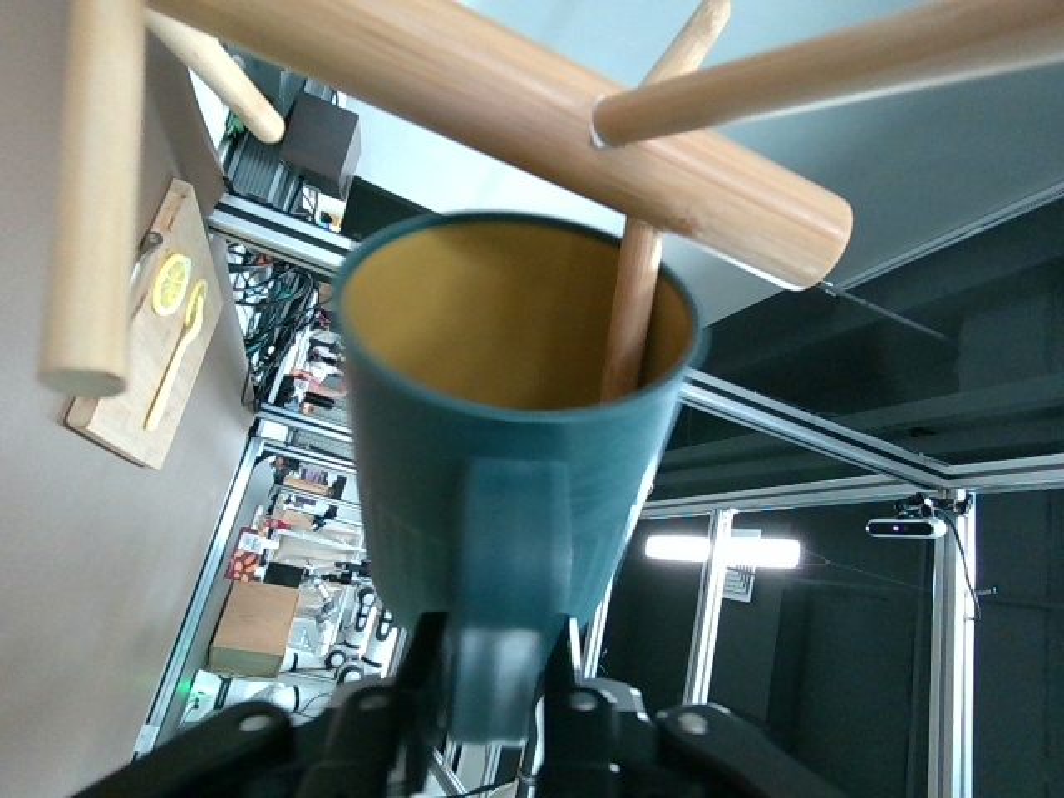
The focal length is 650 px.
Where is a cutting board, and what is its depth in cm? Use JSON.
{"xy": [112, 419], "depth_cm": 57.8}
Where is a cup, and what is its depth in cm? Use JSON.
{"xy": [504, 482], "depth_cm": 10.4}
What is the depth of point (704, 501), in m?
1.687
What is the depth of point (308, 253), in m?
0.736
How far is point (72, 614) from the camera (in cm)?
70.9
